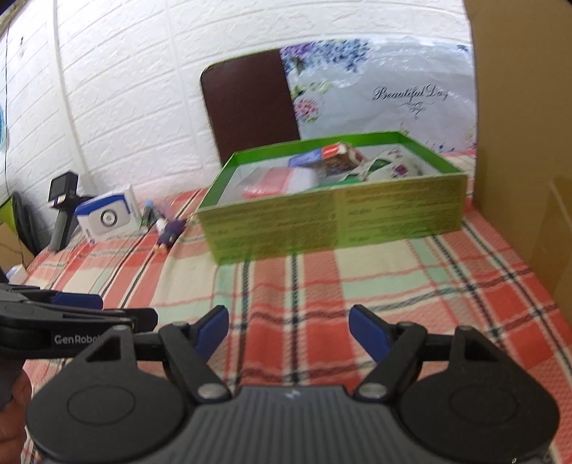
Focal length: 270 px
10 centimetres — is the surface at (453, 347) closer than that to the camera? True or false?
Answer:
True
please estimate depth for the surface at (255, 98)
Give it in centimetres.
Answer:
Close to 46.8 centimetres.
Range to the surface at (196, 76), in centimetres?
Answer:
The surface at (196, 76) sits about 45.9 centimetres away.
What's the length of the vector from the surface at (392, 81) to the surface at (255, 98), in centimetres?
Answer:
Around 26.5 centimetres, point to point.
